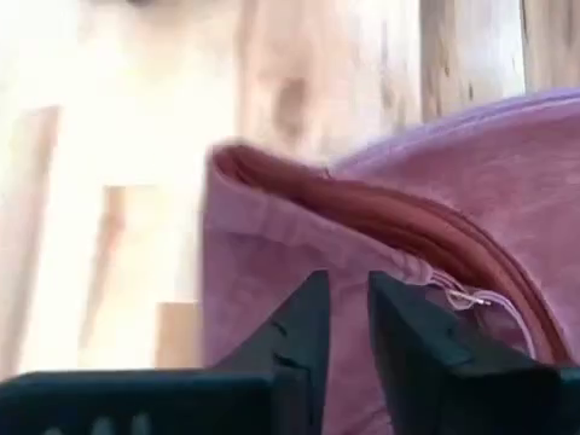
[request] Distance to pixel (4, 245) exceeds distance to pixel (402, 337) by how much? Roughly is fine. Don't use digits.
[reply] Eighteen centimetres.
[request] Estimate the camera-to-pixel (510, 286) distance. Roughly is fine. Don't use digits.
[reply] Fourteen centimetres.
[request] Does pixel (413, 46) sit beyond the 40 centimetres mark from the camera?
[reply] No.
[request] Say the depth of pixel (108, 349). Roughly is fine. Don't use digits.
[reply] Twenty-one centimetres.
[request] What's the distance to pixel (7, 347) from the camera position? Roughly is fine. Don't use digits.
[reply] Twenty-three centimetres.
